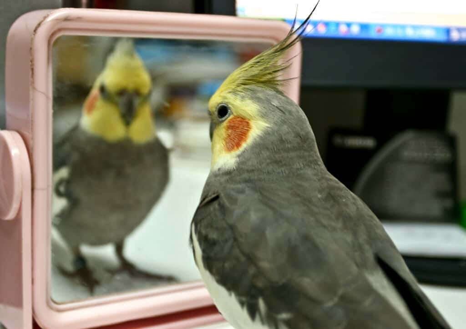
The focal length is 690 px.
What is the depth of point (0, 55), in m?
0.299
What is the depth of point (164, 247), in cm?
38.4
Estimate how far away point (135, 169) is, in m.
0.357
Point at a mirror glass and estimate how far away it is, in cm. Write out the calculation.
Location: (130, 158)
Opposite edges: (100, 296), (156, 39)
Size in pixels = √((156 - 100)² + (296 - 39)²) = 263 px
Physical size ≈ 13.5 cm
Depth = focal length × physical size / size in pixels = 690 × 13.5 / 263 = 35.4 cm
